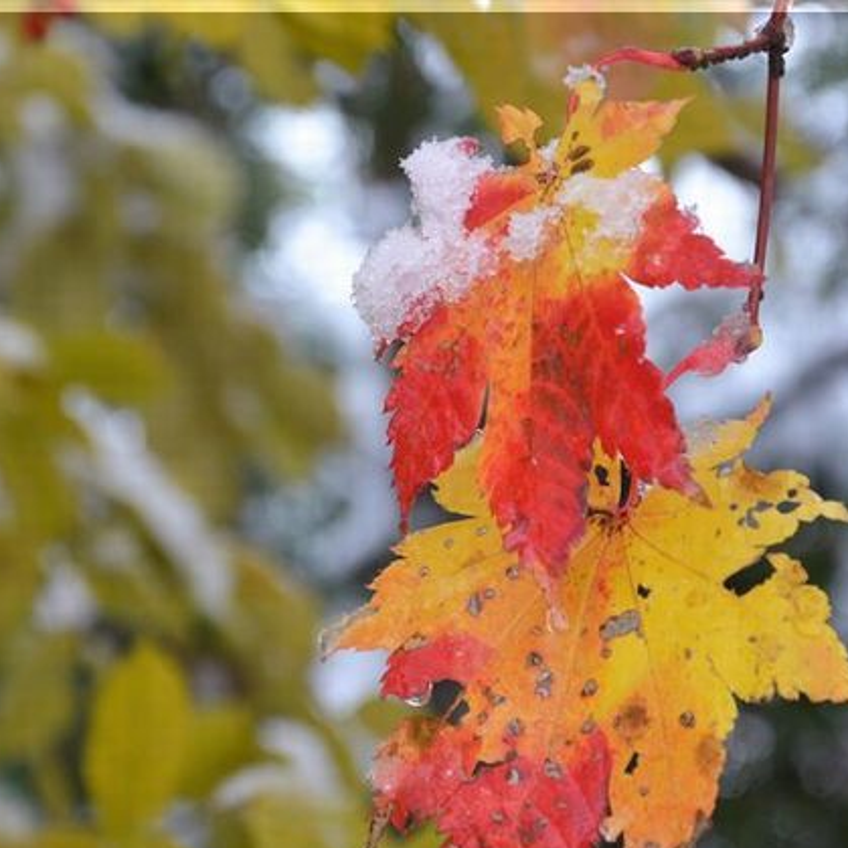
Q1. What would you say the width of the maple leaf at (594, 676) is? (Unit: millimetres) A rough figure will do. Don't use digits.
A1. sixty-two millimetres

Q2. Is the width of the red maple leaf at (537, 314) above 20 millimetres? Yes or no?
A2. yes

